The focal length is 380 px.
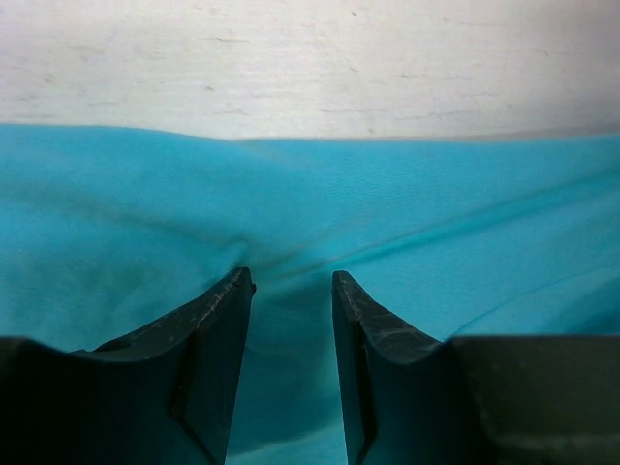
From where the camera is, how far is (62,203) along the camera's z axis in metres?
0.13

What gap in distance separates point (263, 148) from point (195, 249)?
0.05 meters

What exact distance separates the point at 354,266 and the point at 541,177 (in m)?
0.11

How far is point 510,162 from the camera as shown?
18.6cm

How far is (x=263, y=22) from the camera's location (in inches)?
6.33

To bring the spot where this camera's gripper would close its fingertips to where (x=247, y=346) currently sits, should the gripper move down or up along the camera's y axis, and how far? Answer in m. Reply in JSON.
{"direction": "down", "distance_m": 0.028}

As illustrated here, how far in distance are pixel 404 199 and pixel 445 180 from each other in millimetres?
23

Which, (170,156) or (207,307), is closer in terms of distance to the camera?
(207,307)

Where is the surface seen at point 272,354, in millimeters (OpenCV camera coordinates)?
(-12, 48, 155)

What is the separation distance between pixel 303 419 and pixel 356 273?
0.07 m

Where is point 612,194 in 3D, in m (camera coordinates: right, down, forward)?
(0.167, -0.023, 0.203)

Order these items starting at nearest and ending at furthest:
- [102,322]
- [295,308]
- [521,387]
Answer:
[521,387]
[102,322]
[295,308]

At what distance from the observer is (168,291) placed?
14.4 cm

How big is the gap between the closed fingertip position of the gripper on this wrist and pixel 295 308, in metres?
0.02

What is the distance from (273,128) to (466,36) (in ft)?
0.38

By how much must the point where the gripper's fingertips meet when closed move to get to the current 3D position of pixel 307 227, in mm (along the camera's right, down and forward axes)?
(7, -20, 9)

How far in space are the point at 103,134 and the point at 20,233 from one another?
4.5 cm

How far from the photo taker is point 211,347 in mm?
94

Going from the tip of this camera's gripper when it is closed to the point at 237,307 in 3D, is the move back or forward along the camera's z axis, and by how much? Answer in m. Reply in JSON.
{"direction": "back", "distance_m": 0.021}

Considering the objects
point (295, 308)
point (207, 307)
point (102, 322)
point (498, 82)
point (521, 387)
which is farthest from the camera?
point (498, 82)

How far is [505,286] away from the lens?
0.19 metres

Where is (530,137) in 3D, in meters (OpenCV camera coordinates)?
(0.122, -0.053, 0.201)

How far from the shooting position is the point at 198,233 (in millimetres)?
146

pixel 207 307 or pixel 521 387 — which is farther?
pixel 207 307

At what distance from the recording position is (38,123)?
0.14m

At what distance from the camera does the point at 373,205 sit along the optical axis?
0.549 feet
